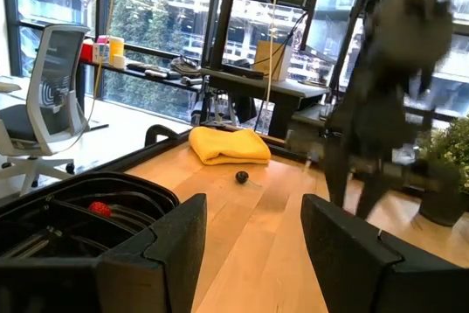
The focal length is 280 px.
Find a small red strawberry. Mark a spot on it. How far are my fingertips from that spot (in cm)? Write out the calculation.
Where the fingertips would meet: pixel (256, 207), depth ~ 11.0 cm
Small red strawberry: pixel (99, 207), depth ~ 35.7 cm
Forward = object depth - fingertip depth = 35.7 - 11.0 = 24.7 cm
Right of the fingertips ~ -17.6 cm
Down from the fingertips ~ 4.3 cm
Distance = sqrt(forward**2 + right**2 + down**2) = sqrt(24.7**2 + (-17.6)**2 + 4.3**2) = 30.6 cm
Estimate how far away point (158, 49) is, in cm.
330.8
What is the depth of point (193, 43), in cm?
324.6
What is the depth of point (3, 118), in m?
1.56
